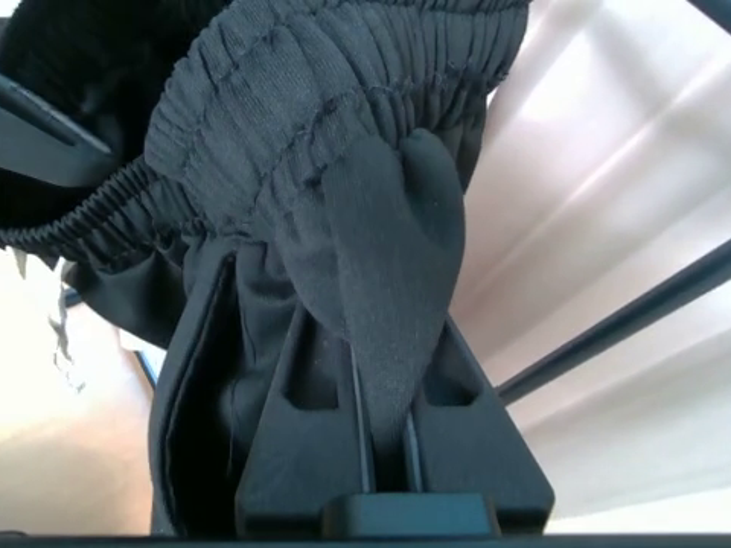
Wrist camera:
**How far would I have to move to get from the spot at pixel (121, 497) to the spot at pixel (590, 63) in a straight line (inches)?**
Approximately 44.5 in

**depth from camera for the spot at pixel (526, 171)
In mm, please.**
Approximately 625 mm

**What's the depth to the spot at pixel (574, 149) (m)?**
Approximately 0.590 m

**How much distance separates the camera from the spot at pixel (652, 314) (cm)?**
Approximately 35.0 cm

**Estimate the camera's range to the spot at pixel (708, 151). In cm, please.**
Approximately 48.6 cm

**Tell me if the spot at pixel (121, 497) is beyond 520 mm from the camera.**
Yes

